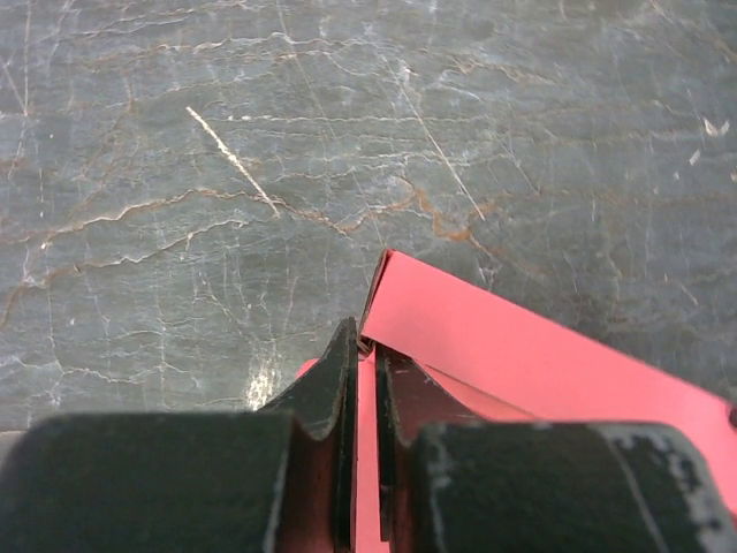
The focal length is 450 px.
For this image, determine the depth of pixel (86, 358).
0.183 meters.
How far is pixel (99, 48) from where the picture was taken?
0.213 meters.
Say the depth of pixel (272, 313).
0.188 meters.
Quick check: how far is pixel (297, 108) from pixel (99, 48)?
0.101 meters.
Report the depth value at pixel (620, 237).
0.195 meters.
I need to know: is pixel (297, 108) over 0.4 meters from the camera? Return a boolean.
False
